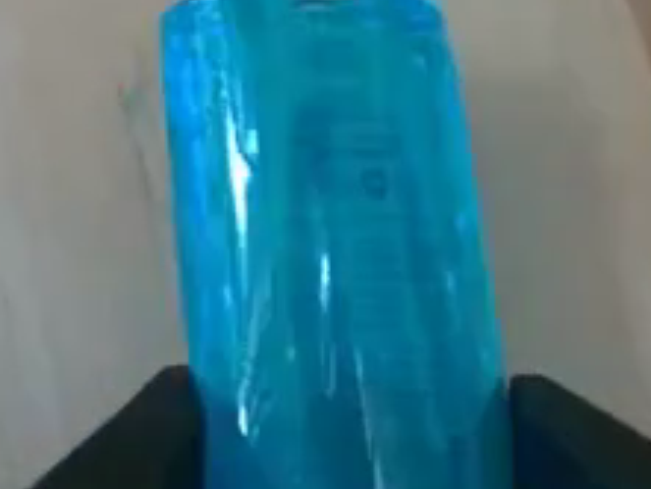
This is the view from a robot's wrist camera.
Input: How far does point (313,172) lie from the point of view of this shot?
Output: The camera is 95 millimeters from point (313,172).
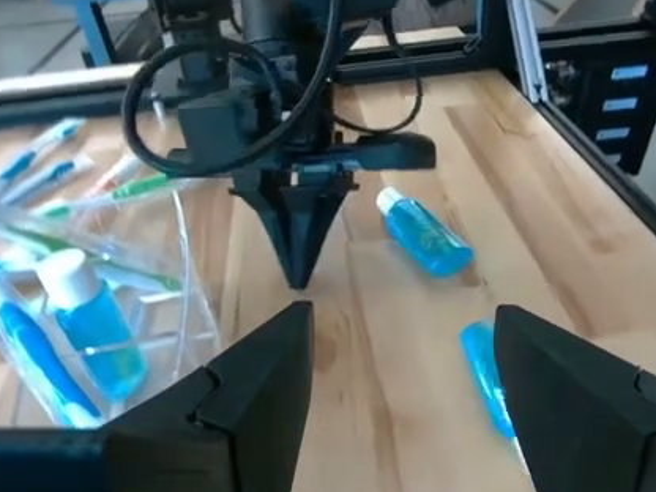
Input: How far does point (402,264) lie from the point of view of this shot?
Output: The camera is 369 millimeters from point (402,264).
